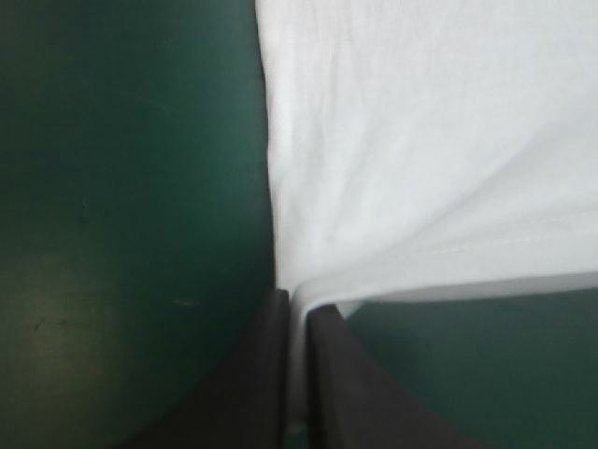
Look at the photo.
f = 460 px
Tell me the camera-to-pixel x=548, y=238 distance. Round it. around 7 inches
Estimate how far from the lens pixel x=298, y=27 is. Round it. around 7 inches
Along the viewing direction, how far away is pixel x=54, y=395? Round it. around 6 inches
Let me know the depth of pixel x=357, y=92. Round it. around 7 inches
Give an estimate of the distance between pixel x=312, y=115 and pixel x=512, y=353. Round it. around 4 inches
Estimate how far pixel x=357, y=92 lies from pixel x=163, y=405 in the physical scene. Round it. around 5 inches
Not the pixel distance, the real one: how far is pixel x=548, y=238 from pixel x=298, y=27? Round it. around 5 inches
